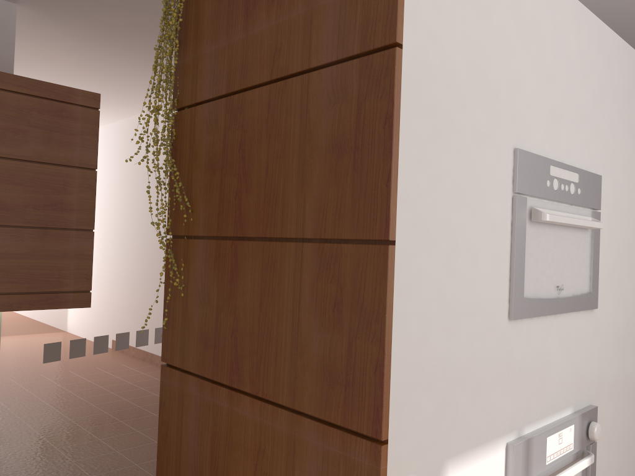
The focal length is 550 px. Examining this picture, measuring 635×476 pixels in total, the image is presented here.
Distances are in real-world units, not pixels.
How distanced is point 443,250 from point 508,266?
0.31m

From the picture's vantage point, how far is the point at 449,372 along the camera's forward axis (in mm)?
1258

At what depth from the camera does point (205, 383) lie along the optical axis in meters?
1.55

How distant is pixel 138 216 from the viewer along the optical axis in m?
5.64

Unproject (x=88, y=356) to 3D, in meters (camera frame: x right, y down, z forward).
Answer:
(-2.31, 1.19, 5.55)

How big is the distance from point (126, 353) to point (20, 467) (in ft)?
9.56

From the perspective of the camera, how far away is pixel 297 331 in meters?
1.29

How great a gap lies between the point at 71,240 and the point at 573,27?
257cm

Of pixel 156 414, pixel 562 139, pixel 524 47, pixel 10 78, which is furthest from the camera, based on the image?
pixel 156 414

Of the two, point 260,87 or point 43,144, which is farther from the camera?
point 43,144

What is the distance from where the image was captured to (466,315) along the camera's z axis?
1306 mm

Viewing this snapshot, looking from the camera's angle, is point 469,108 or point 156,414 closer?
point 469,108

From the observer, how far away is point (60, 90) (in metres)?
2.94

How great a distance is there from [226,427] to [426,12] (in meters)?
1.14

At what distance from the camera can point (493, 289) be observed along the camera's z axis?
55.0 inches

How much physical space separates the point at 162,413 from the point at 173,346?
0.22 meters

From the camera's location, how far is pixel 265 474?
135 cm

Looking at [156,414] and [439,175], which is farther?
[156,414]

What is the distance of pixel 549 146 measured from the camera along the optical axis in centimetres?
161

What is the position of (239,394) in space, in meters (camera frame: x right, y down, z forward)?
(-0.21, 0.41, 1.44)

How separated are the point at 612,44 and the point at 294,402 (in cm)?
168

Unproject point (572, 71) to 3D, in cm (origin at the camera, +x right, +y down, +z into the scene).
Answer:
(79, -52, 172)

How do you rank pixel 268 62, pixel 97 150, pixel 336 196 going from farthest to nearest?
1. pixel 97 150
2. pixel 268 62
3. pixel 336 196
